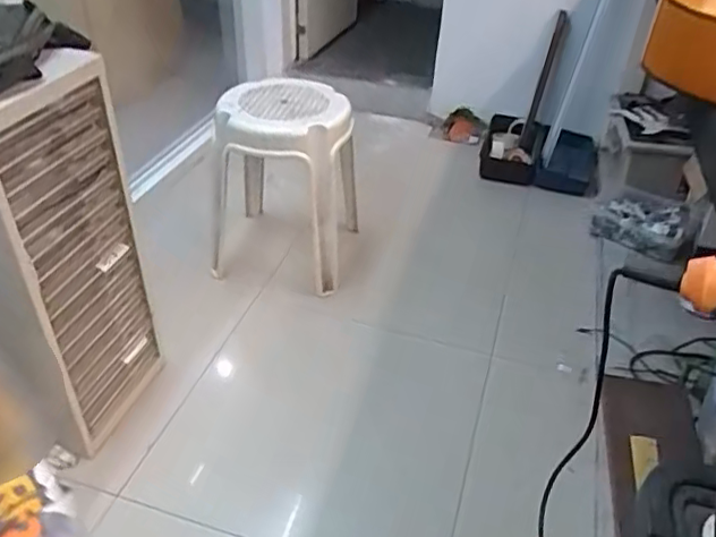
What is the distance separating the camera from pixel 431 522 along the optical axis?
6.633 feet

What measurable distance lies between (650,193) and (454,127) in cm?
72.1

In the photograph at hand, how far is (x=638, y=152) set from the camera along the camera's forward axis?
80.40 inches

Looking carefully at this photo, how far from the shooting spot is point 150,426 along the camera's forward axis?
1.410 m

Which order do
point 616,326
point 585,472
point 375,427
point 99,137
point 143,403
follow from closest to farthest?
point 99,137 < point 585,472 < point 143,403 < point 616,326 < point 375,427

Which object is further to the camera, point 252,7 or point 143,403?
point 252,7

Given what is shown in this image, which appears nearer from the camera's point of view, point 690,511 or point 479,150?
point 690,511

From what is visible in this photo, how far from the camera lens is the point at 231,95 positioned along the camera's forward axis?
4.914 ft

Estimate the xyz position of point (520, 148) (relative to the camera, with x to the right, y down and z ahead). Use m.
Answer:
(0.642, -0.472, 2.550)

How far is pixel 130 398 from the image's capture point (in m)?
1.369

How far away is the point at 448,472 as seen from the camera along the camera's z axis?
6.398 feet

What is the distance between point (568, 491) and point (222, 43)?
2.036m

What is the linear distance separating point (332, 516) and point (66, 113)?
162.9cm

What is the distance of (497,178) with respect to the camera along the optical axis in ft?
7.691

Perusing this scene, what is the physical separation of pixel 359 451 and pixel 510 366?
0.684 metres

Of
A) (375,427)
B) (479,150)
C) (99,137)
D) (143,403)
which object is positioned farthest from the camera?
(479,150)

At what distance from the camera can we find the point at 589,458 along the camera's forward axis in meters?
1.304

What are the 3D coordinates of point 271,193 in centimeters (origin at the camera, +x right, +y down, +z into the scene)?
(-26.5, -23.1, 197.8)

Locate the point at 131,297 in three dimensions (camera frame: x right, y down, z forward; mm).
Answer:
(-443, 57, 1266)

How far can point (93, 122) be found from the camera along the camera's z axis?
3.385 ft

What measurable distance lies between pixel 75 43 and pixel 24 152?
0.690ft

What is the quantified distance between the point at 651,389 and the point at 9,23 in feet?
4.488

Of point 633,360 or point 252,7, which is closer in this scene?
point 633,360
